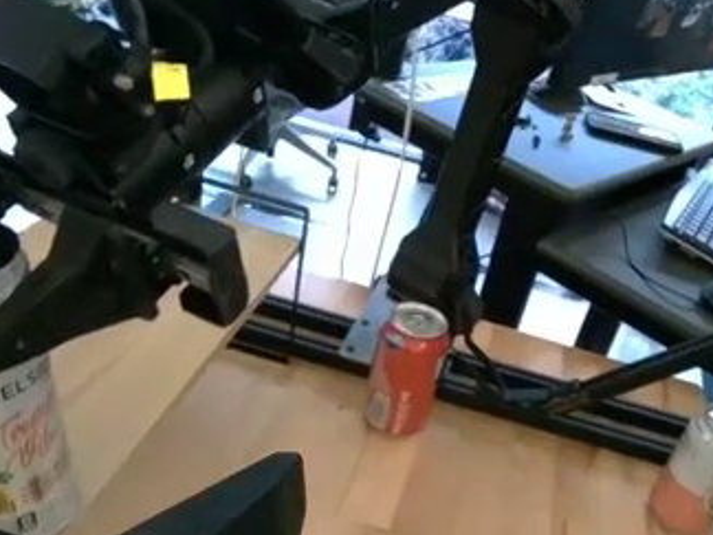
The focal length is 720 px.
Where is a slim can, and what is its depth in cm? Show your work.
Position in the image: (414, 337)
Endpoints: (390, 431), (424, 304)
Size in pixels = sqrt((424 - 390)^2 + (431 - 304)^2) = 131 px
Physical size ≈ 12.6 cm
Distance from the camera = focal length * physical size / size in pixels = 720 * 12.6 / 131 = 69.3 cm
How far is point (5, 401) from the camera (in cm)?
30.0
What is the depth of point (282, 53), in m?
0.370
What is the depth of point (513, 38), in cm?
57.9
